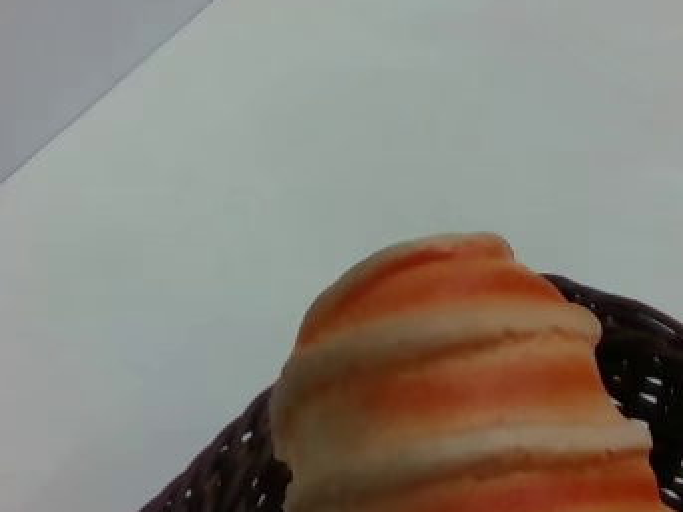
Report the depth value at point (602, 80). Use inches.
I'd say 22.5 inches.
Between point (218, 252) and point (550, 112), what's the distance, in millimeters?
My estimate is 170 millimeters.
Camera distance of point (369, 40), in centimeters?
Point (369, 40) sits about 59.2 centimeters away.
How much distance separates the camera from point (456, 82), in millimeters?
Approximately 569 millimeters.
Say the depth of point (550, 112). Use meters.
Somewhere near 0.554 meters.
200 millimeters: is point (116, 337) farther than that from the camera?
Yes.
